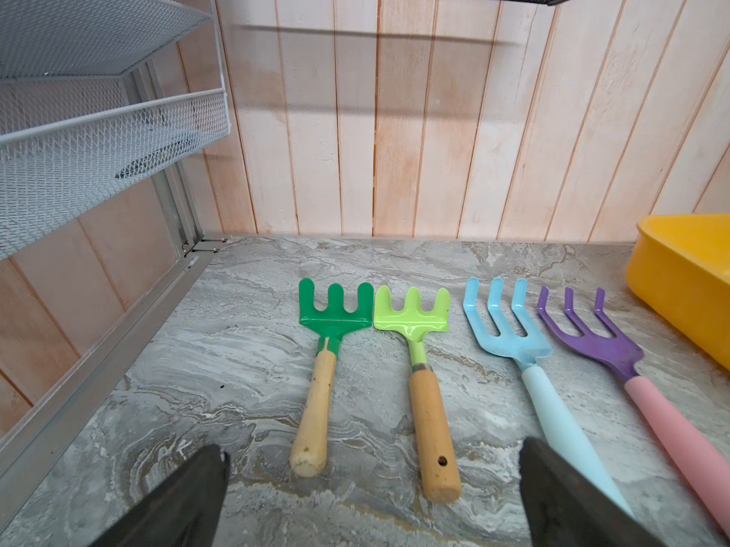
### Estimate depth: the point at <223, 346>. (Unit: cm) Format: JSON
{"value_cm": 28.2}

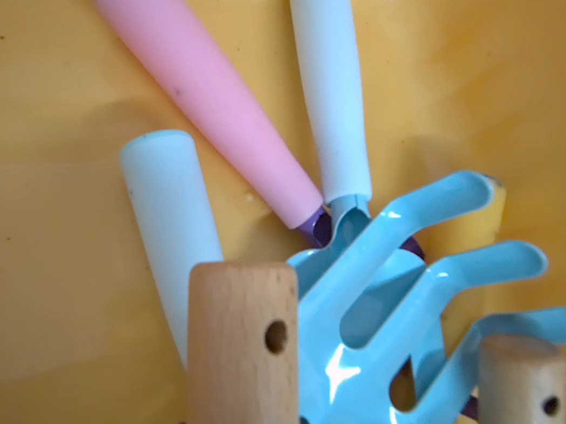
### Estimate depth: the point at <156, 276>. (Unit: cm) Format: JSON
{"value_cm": 10.9}

